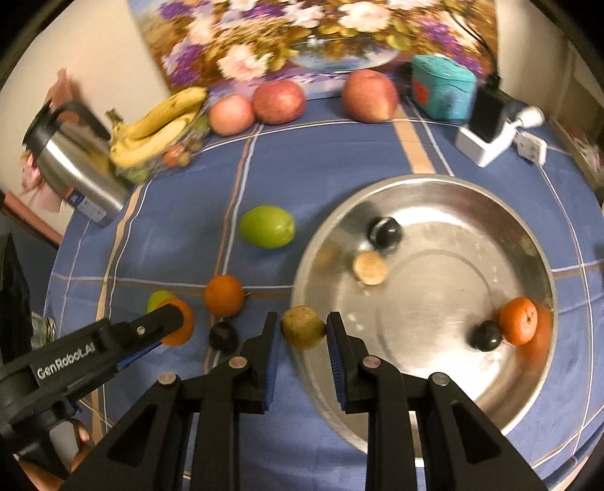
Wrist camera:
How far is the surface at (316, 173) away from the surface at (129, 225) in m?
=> Around 0.299 metres, point to point.
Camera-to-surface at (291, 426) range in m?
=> About 0.148 metres from the camera.
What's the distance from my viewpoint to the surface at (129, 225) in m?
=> Its depth is about 0.293 metres.
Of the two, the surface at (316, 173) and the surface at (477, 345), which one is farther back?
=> It's the surface at (316, 173).
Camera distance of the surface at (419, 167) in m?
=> Depth: 0.207 metres.
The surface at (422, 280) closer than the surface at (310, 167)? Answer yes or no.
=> Yes
